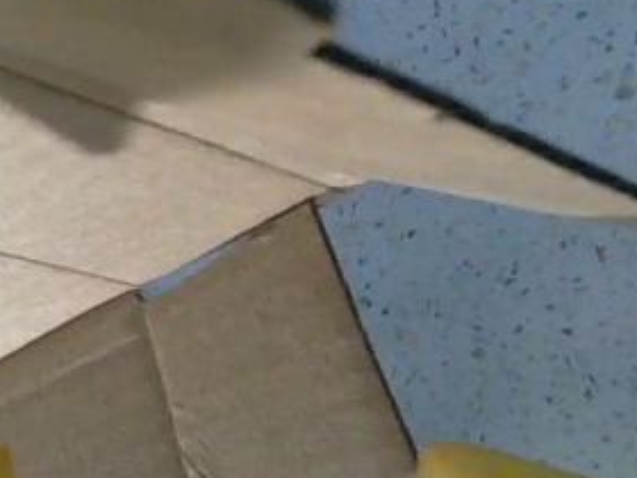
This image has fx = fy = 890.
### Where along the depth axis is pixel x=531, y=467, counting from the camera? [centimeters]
8.8 cm

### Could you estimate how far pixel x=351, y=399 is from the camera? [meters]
0.112 m

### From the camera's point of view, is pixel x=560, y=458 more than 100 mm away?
yes

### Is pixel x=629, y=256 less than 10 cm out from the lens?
no

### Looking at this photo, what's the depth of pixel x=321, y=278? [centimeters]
11.5 cm

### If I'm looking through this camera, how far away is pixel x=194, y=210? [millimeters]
110 mm

